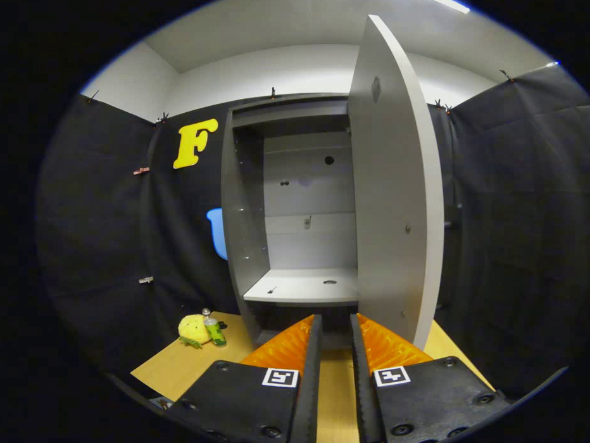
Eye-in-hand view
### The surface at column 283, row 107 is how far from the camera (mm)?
about 484mm

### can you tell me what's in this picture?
a gripper with orange fingers faces an open, empty grey cabinet, with black curtains around it, big colourful letters on the left and a few small items on a table.

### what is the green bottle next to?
it's next to a rounded yellow object on the table.

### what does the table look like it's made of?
it looks like it's made of light wood.

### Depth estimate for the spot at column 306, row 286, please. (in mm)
about 573mm

